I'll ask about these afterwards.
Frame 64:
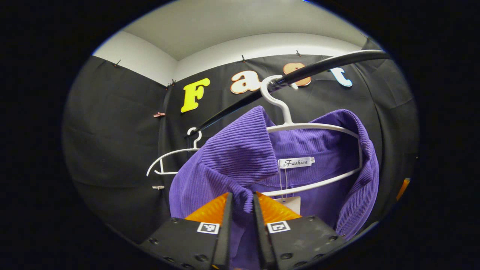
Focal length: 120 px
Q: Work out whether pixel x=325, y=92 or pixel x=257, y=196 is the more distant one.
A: Pixel x=325, y=92 is further.
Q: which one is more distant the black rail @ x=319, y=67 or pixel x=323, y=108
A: The farther one is pixel x=323, y=108.
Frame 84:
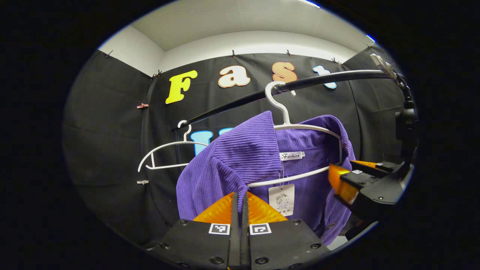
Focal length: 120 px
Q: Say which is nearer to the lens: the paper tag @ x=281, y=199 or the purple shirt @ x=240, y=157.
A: The purple shirt is closer to the camera.
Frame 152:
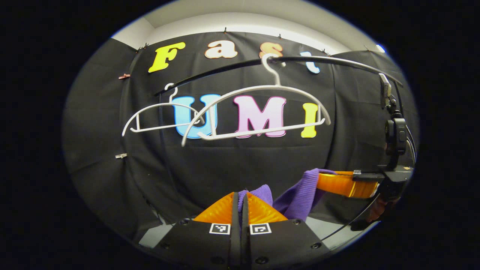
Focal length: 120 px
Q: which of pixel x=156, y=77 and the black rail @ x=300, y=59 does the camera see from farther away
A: Pixel x=156, y=77 is the farther one.
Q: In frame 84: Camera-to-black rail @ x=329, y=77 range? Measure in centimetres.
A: The depth is 13.1 centimetres.
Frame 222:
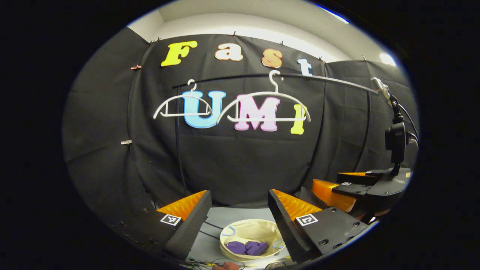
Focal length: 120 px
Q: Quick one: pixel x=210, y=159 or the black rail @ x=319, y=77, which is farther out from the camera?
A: Probably pixel x=210, y=159.
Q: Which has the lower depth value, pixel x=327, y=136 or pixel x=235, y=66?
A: Pixel x=235, y=66 is in front.
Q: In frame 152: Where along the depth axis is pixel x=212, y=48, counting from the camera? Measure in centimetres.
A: Roughly 63.8 centimetres.
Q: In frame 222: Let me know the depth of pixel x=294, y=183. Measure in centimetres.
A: It's 115.2 centimetres away.
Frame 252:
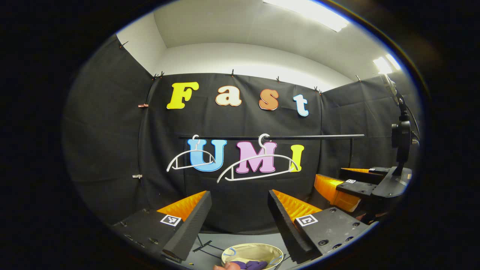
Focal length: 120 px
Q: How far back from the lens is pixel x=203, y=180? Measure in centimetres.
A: Roughly 90.7 centimetres from the viewpoint.
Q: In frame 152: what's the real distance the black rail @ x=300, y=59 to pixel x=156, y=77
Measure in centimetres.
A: Estimated: 90.9 centimetres.
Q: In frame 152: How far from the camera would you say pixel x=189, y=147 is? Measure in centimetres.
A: Approximately 71.6 centimetres.
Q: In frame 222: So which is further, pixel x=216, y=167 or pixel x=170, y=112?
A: Pixel x=216, y=167 lies farther out.
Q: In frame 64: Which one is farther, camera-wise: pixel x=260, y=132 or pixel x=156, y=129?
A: Pixel x=156, y=129, I'd say.
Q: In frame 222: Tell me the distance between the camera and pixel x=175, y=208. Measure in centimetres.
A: Approximately 8.3 centimetres.
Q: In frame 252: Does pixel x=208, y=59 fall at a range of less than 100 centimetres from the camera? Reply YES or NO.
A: NO
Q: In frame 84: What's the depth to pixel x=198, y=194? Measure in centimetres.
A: Its depth is about 14.0 centimetres.
